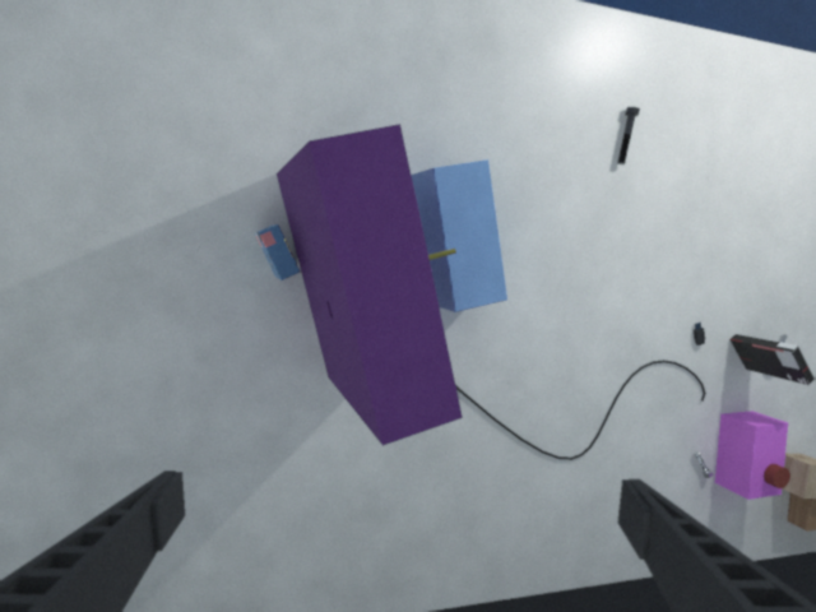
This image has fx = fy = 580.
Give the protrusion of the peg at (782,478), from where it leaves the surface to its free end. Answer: ~13mm
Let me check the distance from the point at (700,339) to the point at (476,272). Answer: ~308mm
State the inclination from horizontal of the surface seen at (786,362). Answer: ~90°
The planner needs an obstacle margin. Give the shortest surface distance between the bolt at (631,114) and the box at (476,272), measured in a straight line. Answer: ~165mm
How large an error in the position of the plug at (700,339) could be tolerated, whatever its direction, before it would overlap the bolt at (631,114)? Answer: ~194mm
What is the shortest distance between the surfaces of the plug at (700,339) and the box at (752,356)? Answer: ~39mm
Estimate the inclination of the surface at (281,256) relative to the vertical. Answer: ~89°
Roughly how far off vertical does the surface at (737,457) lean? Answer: ~0°
